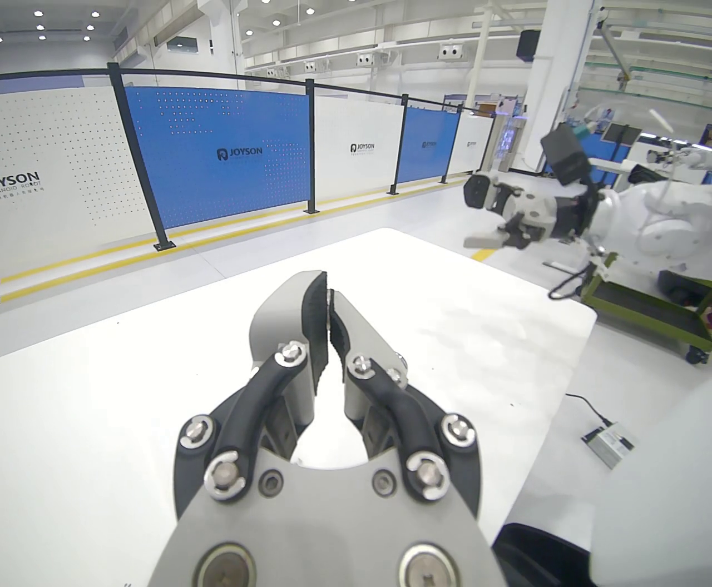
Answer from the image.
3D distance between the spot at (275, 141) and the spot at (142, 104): 99 centimetres
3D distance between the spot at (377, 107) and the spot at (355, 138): 43 centimetres
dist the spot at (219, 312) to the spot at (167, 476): 27 centimetres
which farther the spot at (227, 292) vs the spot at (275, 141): the spot at (275, 141)
